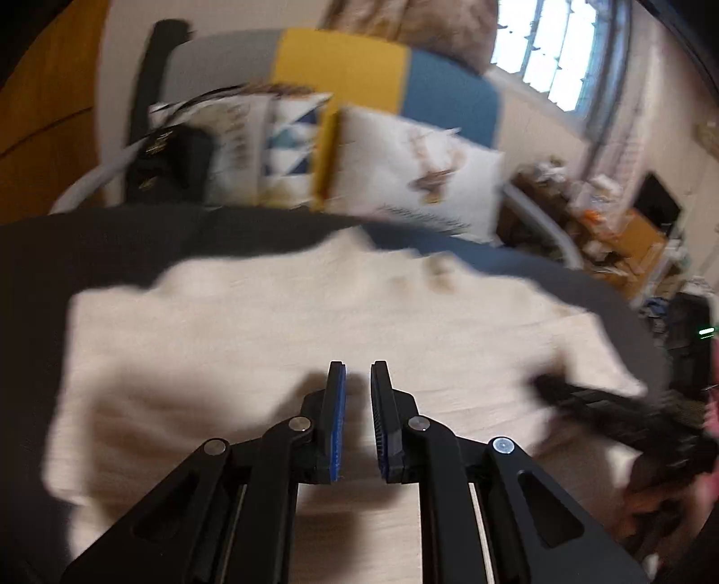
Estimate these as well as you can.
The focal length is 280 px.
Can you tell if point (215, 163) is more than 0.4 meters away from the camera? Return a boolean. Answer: True
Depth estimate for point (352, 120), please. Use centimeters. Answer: 61.6 centimeters, roughly.
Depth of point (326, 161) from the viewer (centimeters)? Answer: About 69.6 centimeters from the camera.
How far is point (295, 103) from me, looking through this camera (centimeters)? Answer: It's about 53.6 centimeters away.
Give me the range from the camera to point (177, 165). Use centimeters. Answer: Estimated at 46.3 centimeters.
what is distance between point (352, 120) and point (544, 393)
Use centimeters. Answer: The distance is about 71.9 centimeters.
